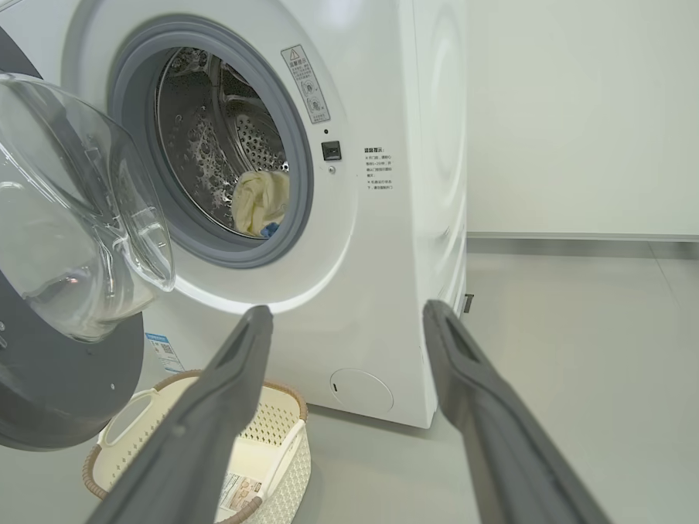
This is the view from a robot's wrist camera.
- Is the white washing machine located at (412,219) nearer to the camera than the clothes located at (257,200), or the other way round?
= white washing machine
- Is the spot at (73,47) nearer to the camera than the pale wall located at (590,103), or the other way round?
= spot at (73,47)
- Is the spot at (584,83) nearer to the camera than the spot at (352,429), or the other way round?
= spot at (352,429)
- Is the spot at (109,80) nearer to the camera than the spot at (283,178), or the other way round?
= spot at (109,80)
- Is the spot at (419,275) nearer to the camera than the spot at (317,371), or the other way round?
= spot at (419,275)
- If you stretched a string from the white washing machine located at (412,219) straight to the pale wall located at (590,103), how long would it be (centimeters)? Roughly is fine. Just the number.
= 71
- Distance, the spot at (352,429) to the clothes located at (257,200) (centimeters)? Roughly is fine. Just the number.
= 42
